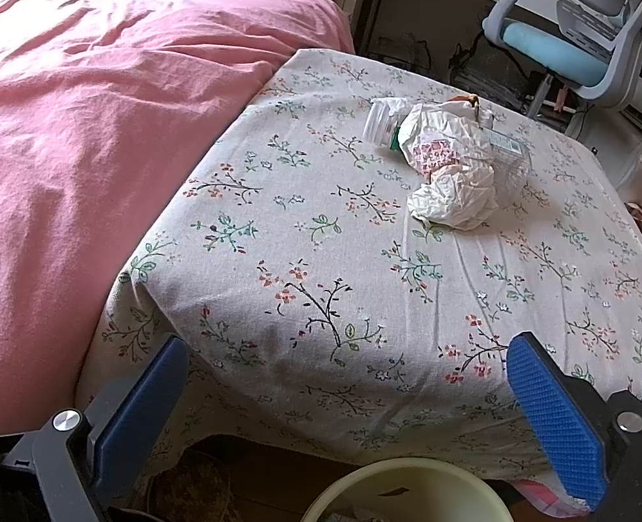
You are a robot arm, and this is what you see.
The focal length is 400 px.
[INFO] larger camera distance the crumpled white bag at (450,174) or the spot at pixel (225,256): the crumpled white bag at (450,174)
[INFO] spatial distance the spot at pixel (297,482) to the spot at pixel (35,412): 41 cm
[INFO] floral-covered table position in the image: (348,296)
[INFO] the spot at pixel (554,299) z distance from camera: 28 cm
